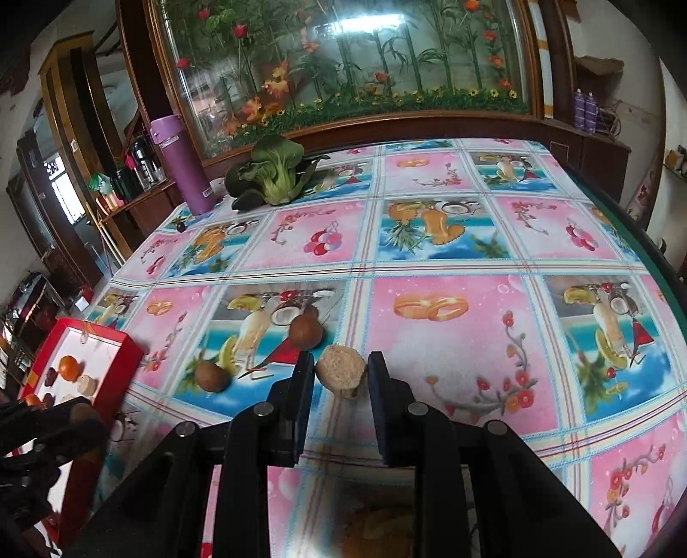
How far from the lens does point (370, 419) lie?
13.5 centimetres

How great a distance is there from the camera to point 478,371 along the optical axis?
13.9 centimetres

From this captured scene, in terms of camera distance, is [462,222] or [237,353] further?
[462,222]

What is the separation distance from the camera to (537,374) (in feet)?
0.405

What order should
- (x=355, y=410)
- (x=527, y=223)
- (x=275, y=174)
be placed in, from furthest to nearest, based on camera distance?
1. (x=275, y=174)
2. (x=527, y=223)
3. (x=355, y=410)

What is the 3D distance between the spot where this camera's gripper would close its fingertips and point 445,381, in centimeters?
6.4

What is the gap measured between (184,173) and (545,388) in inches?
22.98

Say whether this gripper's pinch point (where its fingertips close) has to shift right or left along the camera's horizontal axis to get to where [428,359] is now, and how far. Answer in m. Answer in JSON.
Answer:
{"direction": "right", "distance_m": 0.054}

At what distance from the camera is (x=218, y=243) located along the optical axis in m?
0.336

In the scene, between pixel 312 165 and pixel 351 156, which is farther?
pixel 351 156

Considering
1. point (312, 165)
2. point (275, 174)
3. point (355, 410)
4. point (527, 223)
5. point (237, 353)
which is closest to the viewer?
point (355, 410)

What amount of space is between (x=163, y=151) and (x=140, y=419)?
18.00 inches

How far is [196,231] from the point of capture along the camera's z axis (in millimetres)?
394

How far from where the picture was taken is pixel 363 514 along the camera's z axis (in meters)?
0.095

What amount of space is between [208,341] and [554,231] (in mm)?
360

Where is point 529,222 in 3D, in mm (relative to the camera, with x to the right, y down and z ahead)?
(206, -74, 228)

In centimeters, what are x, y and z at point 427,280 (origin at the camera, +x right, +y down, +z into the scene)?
(6.9, -0.7, 20.0)

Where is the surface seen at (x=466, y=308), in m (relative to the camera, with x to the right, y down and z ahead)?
(0.090, 0.013, 0.173)

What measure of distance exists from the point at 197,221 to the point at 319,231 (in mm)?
290

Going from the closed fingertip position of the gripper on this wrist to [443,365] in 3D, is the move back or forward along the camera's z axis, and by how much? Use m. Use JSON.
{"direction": "forward", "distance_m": 0.019}

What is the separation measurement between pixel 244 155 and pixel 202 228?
3.201 ft

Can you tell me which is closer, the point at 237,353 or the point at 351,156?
the point at 237,353

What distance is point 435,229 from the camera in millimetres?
249

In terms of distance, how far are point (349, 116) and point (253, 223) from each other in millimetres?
1005

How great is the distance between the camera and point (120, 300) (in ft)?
0.993

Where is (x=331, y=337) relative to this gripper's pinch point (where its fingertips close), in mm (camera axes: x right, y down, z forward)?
(-7, -4, 53)

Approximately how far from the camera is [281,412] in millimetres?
77
